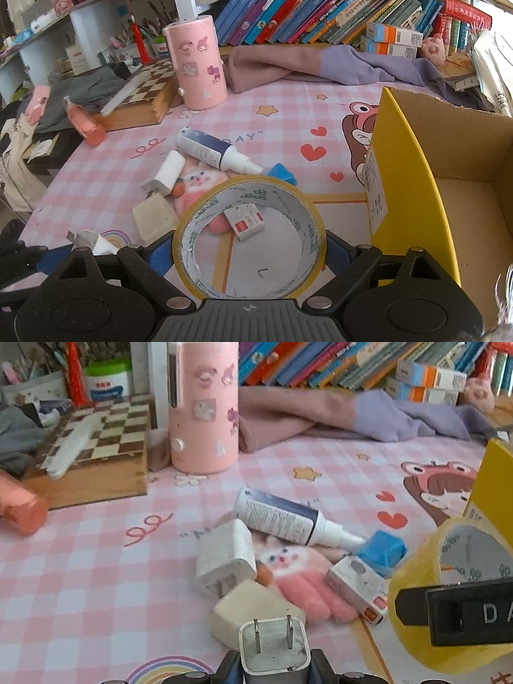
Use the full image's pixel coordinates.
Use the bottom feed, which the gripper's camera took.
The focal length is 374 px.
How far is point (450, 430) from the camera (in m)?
0.611
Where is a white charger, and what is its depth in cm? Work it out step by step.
Position in the image: (224, 558)
Edge pixels: (195, 574), (253, 544)
Size in the image = sqrt((253 - 195)^2 + (574 - 544)^2) = 65 px
Physical size: about 5.1 cm
Depth = focal length * physical size / size in the image = 374 * 5.1 / 65 = 29.3 cm
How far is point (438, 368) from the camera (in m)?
0.582
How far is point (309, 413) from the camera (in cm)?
51.7
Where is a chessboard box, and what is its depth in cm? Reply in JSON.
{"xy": [97, 448], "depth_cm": 38.3}
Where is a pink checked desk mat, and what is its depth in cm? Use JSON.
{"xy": [77, 583], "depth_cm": 28.8}
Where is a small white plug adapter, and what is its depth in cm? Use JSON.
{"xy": [274, 655], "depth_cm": 13.1}
